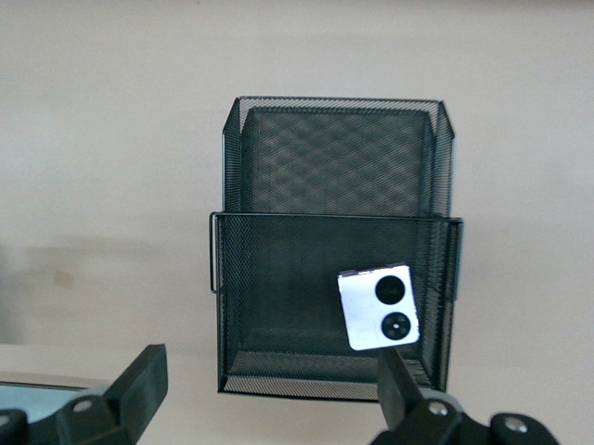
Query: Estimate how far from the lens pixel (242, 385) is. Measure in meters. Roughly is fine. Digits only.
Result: 0.40
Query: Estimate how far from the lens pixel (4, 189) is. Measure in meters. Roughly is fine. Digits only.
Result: 0.53
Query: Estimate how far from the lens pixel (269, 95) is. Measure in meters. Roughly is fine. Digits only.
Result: 0.50
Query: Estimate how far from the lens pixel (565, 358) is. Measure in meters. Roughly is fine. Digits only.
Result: 0.52
